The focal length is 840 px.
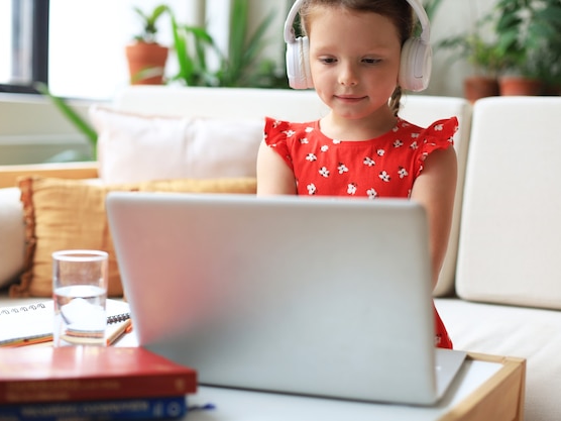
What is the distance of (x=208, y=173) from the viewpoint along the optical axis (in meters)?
2.28

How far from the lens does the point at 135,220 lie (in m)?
0.87

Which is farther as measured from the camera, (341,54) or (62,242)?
(62,242)

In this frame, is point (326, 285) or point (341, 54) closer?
point (326, 285)

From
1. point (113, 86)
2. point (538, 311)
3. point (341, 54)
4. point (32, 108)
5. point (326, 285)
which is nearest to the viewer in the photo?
point (326, 285)

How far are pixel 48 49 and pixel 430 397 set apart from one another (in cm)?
286

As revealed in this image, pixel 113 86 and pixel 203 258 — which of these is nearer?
pixel 203 258

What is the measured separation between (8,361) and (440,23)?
313 cm

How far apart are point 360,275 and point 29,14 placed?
112 inches

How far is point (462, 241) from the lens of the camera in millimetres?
2094

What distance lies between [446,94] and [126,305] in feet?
8.71

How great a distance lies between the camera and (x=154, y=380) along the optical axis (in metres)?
0.82

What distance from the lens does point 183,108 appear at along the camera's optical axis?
2.58m

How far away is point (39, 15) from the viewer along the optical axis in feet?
10.9

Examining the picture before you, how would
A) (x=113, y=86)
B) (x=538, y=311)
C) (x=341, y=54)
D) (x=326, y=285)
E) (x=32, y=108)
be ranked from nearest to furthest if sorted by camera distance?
(x=326, y=285) → (x=341, y=54) → (x=538, y=311) → (x=32, y=108) → (x=113, y=86)

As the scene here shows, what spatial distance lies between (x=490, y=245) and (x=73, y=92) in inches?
84.5

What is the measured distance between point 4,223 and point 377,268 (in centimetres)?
142

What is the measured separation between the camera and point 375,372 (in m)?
0.88

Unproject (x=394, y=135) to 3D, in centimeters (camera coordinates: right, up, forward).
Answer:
(19, 12, 137)

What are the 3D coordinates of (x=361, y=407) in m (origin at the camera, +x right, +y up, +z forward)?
(0.09, -0.21, 0.89)

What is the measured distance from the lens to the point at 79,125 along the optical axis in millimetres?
2767

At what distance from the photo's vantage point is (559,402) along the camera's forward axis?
4.99 ft

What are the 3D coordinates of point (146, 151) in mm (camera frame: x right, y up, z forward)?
(-371, 163, 2319)
